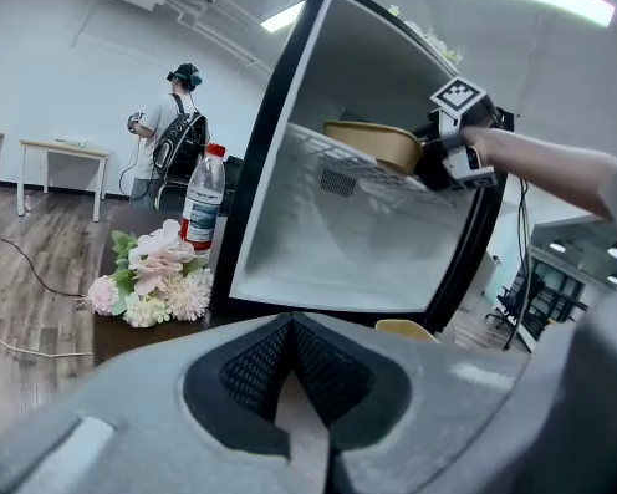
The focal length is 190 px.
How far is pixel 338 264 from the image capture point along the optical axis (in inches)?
17.84

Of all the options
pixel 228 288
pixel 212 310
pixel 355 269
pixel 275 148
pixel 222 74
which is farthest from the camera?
pixel 222 74

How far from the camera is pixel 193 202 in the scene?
0.906ft

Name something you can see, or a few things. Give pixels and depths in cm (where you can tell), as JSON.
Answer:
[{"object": "container", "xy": [372, 146], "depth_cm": 24.0}, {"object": "water bottle", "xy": [200, 198]}]

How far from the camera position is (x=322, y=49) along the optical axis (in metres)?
0.215

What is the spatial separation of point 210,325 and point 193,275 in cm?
6.9

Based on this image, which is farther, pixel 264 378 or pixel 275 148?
pixel 275 148

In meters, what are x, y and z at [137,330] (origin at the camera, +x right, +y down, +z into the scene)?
(-0.189, 0.102, 0.159)

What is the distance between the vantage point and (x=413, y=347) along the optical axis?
0.238ft

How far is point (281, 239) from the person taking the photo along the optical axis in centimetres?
43.0

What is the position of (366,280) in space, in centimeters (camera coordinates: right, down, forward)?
(12.6, 7.4, 40.6)

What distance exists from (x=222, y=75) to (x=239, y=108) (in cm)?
65.8

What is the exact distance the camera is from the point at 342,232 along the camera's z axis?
0.480 m

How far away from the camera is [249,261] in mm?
301

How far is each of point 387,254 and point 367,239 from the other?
0.067 meters

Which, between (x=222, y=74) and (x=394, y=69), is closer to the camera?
(x=394, y=69)

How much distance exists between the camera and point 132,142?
5.504ft

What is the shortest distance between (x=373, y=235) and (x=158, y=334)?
0.505m
